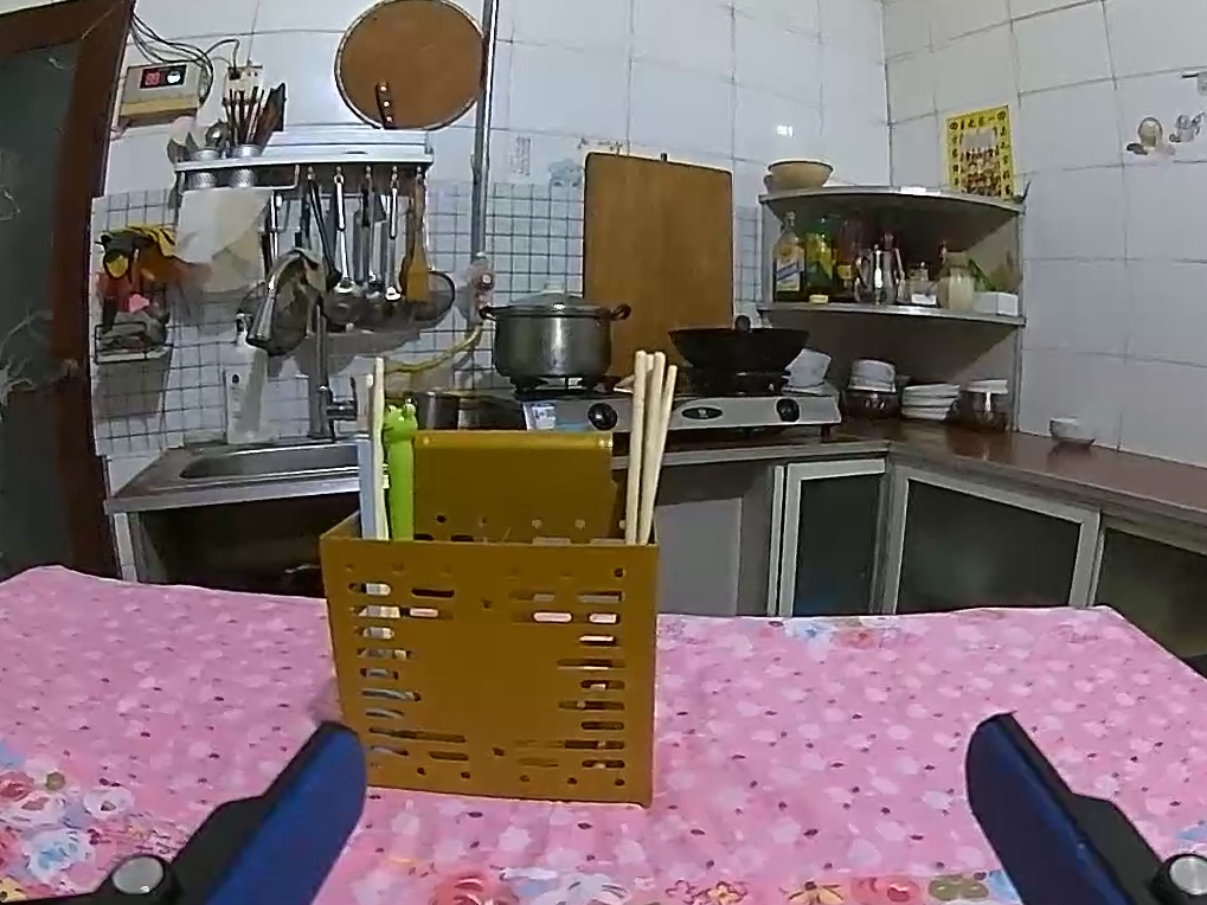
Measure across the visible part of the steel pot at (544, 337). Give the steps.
Actual size ≈ 16.2 cm
Edges: (554, 296), (559, 379)
Size in the image = √((559 − 554)² + (379 − 296)²) = 83 px
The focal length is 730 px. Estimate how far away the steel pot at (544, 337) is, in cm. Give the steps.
Distance = focal length × actual size ÷ size in the image = 730 × 16.2 ÷ 83 = 142.5 cm
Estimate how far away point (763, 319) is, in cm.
202.9
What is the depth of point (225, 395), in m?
1.389
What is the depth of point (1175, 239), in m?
1.340
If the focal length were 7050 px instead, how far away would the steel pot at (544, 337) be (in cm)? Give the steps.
Distance = focal length × actual size ÷ size in the image = 7050 × 16.2 ÷ 83 = 1376.0 cm
